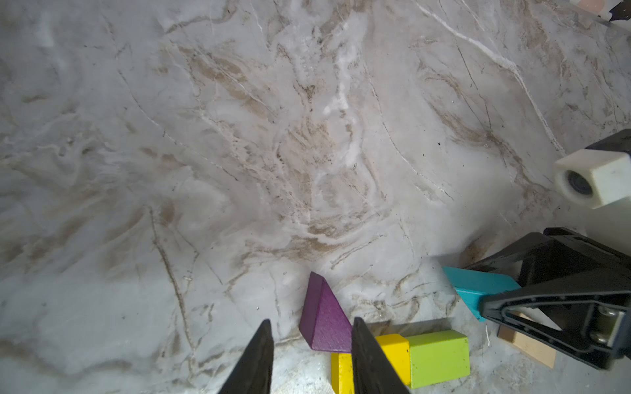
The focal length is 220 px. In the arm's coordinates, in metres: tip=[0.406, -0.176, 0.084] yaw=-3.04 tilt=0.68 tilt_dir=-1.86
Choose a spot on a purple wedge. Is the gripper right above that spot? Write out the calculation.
Purple wedge: at (324, 314)
Where the gripper would land: (283, 292)
Error right in the picture ≈ 0.021 m
Error up in the picture ≈ -0.008 m
Picture right, in the arm's axes = (cos(yaw), sin(yaw)) = (cos(-3.04), sin(-3.04)) = (-0.995, -0.101)
Picture up, in the arm's axes = (-sin(yaw), cos(yaw)) = (0.101, -0.995)
Move = error right * picture right + error up * picture up = 0.021 * (-0.995, -0.101) + (-0.008) * (0.101, -0.995) = (-0.022, 0.006) m
New position = tip + move = (0.406, -0.176) + (-0.022, 0.006) = (0.384, -0.170) m
Distance to move = sqrt((-0.022)^2 + 0.006^2) = 0.023 m
Lined up (within 0.02 m)? 0.023 >= 0.02, so no
